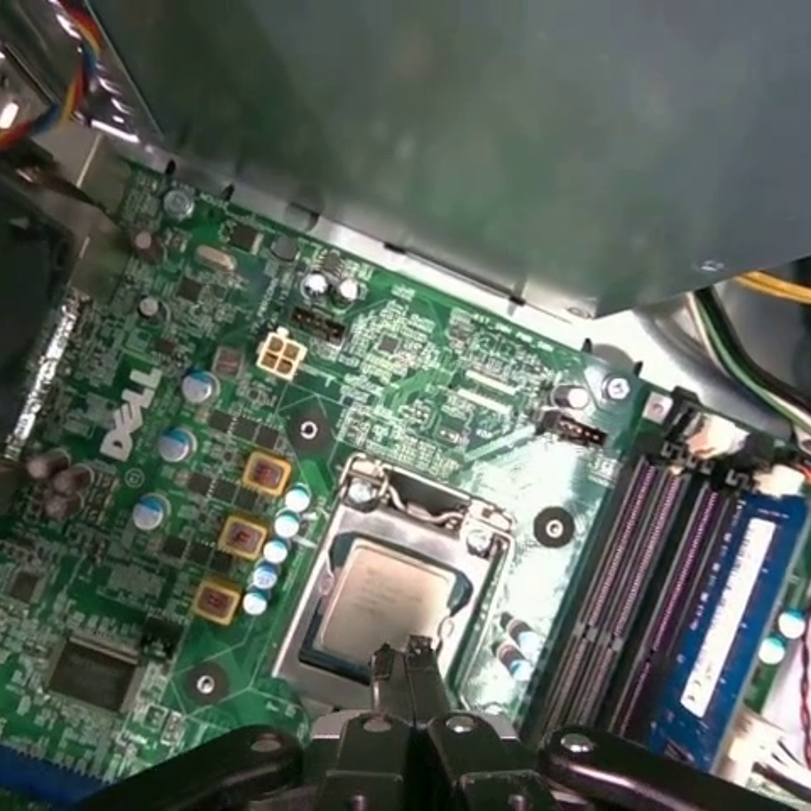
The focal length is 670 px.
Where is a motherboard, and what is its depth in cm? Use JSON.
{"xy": [296, 460], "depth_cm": 18.5}
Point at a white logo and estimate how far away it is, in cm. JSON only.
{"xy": [117, 446], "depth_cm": 18.1}
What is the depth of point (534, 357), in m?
0.19
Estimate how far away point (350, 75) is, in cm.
11.0
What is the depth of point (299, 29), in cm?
10.2
